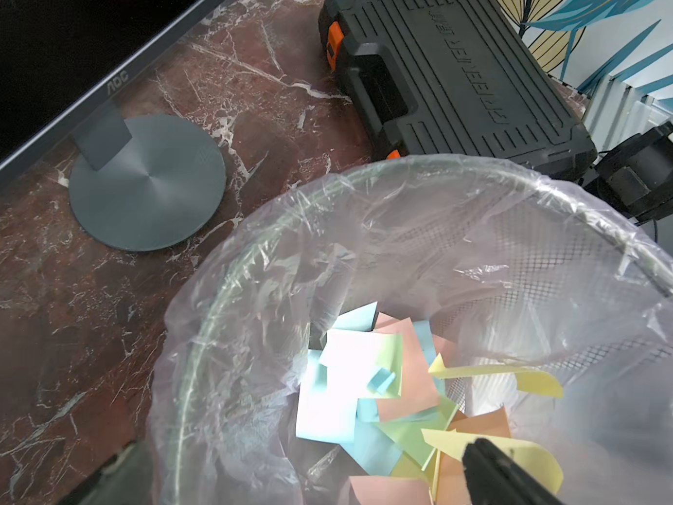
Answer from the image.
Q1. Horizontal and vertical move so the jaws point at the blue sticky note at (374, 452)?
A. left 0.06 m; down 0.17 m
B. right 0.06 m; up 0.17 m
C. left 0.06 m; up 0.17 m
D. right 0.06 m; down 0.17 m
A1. D

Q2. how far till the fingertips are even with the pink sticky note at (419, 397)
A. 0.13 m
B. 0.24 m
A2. A

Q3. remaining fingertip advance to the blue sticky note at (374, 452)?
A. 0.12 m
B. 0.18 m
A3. A

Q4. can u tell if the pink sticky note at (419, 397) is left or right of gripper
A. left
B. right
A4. B

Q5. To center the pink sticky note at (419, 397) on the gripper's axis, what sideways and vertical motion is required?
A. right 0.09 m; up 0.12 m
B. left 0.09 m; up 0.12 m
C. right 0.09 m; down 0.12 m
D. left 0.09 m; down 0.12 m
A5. C

